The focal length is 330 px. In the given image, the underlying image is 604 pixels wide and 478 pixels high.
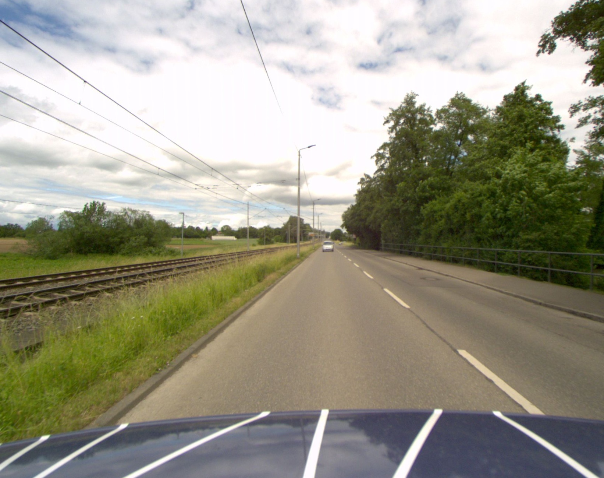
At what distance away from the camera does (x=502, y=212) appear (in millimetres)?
15310

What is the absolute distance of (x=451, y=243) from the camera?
2118 centimetres

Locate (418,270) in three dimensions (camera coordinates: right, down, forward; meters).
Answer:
(6.88, 1.83, 19.10)

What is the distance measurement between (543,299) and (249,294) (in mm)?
8470

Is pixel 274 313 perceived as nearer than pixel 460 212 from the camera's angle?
Yes

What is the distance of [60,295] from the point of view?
10987mm

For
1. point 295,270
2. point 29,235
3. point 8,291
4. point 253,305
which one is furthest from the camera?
point 29,235

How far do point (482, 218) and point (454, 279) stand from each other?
5572 mm

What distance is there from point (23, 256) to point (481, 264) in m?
69.2

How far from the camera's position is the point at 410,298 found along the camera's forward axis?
924 centimetres

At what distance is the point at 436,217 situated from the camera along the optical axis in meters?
24.0

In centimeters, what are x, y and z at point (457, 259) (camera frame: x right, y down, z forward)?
(984, 131, 2029)

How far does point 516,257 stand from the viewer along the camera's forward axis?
1420 cm

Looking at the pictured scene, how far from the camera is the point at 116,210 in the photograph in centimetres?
6339

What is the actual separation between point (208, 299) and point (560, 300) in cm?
939

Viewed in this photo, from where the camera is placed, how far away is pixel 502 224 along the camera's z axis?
51.4 feet

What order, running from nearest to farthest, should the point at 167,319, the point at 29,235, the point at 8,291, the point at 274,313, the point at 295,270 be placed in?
the point at 167,319
the point at 274,313
the point at 8,291
the point at 295,270
the point at 29,235

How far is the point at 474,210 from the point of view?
17.7m

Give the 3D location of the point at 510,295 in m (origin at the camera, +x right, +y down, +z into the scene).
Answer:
(6.49, 1.74, 9.87)

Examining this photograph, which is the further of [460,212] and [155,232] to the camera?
[155,232]

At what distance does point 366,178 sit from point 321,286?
122 ft

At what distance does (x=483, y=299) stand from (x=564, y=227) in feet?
25.0

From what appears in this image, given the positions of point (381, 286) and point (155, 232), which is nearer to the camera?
point (381, 286)
